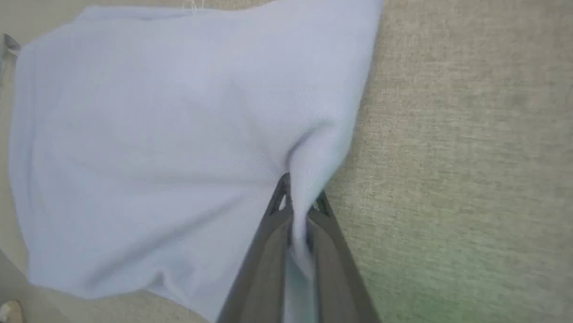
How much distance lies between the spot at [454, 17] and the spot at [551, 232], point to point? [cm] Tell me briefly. Approximately 9.5 centimeters.
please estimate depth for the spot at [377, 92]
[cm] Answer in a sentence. I'd say 11.0 centimeters.
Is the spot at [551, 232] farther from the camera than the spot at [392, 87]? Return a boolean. false
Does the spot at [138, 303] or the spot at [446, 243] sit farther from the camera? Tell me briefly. the spot at [138, 303]
